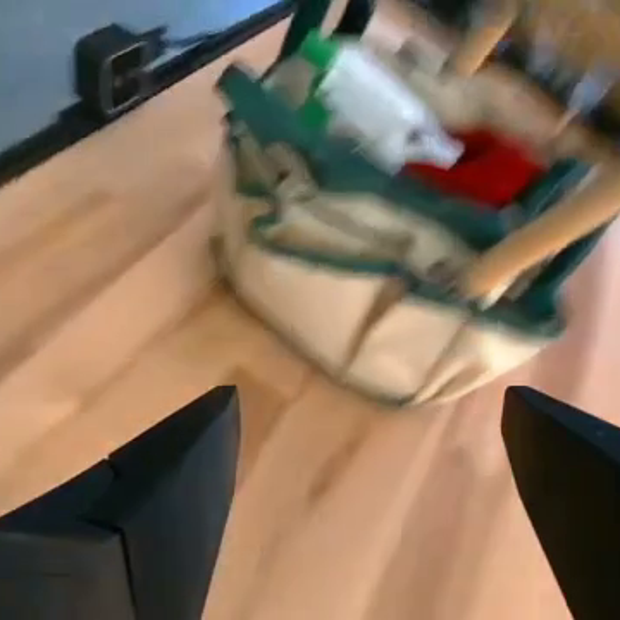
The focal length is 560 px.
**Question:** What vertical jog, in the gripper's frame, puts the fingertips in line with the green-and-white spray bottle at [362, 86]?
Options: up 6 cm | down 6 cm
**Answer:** up 6 cm

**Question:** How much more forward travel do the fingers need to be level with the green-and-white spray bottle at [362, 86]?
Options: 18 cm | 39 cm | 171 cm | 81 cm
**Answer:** 18 cm

